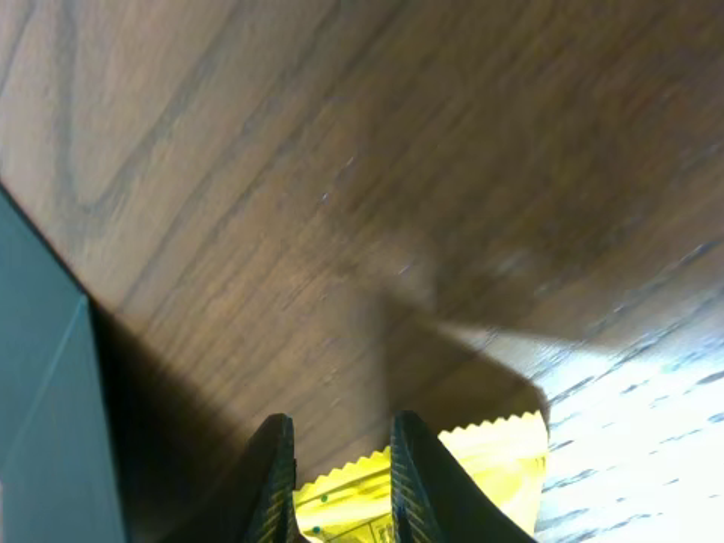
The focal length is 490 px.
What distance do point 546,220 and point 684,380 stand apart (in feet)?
0.127

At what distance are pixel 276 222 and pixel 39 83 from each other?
0.099 m

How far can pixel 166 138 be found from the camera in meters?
0.133

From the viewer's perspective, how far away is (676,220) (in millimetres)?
86

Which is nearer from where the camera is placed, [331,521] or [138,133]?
[331,521]

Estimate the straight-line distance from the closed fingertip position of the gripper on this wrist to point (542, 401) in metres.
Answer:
0.046

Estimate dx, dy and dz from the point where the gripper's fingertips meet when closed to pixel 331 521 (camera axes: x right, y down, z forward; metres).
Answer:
(-0.002, 0.026, 0.023)

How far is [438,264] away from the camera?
10.8cm

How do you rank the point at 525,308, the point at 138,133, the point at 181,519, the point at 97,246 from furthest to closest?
the point at 181,519, the point at 97,246, the point at 138,133, the point at 525,308

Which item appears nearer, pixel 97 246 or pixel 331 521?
pixel 331 521

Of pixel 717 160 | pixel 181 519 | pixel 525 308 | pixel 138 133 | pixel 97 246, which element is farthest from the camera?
pixel 181 519

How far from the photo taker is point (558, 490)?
0.113 meters

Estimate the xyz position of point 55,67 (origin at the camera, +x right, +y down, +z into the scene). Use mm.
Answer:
(-95, -63, 145)

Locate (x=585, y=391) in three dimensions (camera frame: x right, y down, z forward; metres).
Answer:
(0.046, 0.025, 0.102)

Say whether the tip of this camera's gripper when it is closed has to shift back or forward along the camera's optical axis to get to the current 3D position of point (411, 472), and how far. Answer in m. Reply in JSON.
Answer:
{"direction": "back", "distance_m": 0.021}

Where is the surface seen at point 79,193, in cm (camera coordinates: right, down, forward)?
(-9.6, -2.6, 16.0)

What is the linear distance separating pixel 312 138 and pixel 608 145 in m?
0.061

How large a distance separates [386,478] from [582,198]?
7.5 centimetres

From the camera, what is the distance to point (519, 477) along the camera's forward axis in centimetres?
11.0

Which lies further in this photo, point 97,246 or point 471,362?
point 97,246

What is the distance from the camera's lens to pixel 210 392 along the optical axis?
16.0cm

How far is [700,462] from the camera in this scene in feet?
0.317

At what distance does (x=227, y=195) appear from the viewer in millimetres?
130

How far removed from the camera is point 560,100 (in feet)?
0.286

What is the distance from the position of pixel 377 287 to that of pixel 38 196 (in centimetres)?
13.7

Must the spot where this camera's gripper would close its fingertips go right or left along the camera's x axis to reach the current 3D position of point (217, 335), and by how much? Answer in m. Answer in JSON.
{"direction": "left", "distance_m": 0.039}
